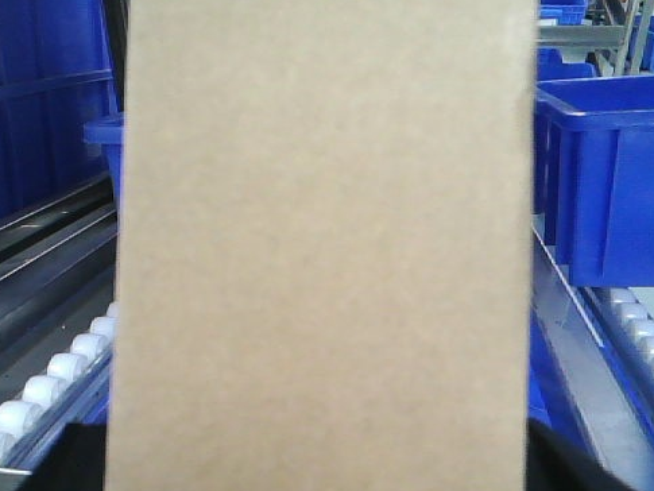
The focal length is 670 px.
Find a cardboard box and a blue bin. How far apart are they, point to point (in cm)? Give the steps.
Cardboard box: pixel (328, 224), depth ≈ 8.3 cm
Blue bin: pixel (629, 182), depth ≈ 58.8 cm
Offset in the image plane ≈ 30.1 cm
Depth offset = 58.8 − 8.3 = 50.5 cm
Total distance = √(offset in the image plane² + depth offset²) = √(30.1² + 50.5²) = 58.8 cm
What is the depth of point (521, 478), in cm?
8.3
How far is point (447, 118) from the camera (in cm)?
8.2
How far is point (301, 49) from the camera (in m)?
0.08
